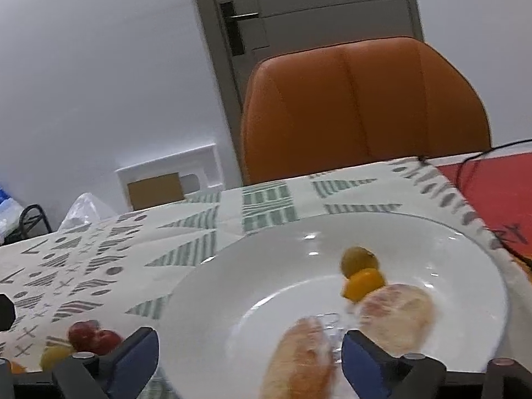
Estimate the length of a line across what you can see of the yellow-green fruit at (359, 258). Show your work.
True size ≈ 2.4 cm
Edges: (340, 265), (373, 255)
Apparent size = √((373 - 340)² + (265 - 255)²) = 34 px
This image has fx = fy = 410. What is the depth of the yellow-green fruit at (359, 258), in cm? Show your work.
Depth = focal length × true size / apparent size = 410 × 2.4 / 34 = 28.9 cm
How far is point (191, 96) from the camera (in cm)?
164.3
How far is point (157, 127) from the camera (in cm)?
170.6
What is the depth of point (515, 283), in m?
0.219
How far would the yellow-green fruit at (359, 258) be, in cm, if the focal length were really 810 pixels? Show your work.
Depth = focal length × true size / apparent size = 810 × 2.4 / 34 = 57.2 cm
